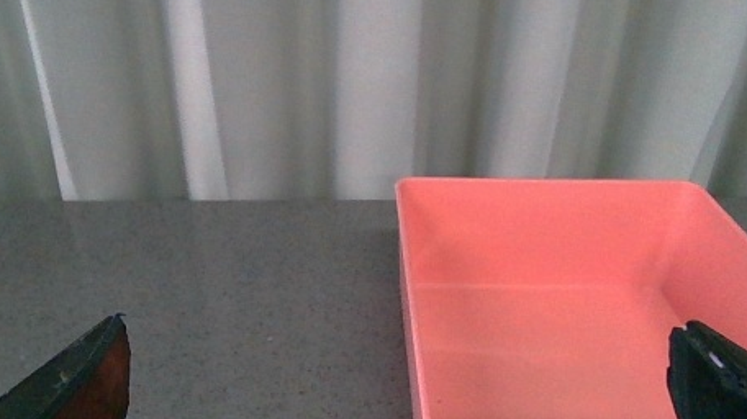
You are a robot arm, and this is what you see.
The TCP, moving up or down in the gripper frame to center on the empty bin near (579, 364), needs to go 11.5 in down.
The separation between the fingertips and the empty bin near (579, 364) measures 17.6 in.
